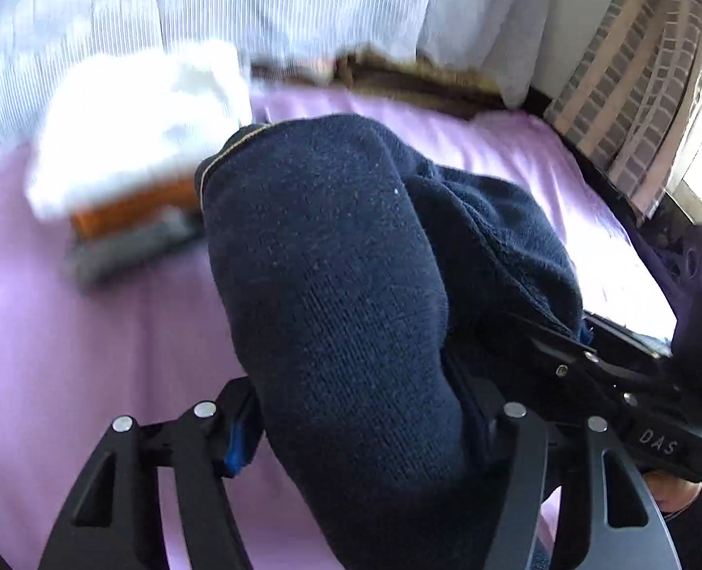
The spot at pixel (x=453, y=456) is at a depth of 65 mm.
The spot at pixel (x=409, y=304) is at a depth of 80 mm.
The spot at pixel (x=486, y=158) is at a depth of 396 mm.
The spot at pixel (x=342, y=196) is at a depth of 94 mm.
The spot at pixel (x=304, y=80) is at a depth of 435 mm.
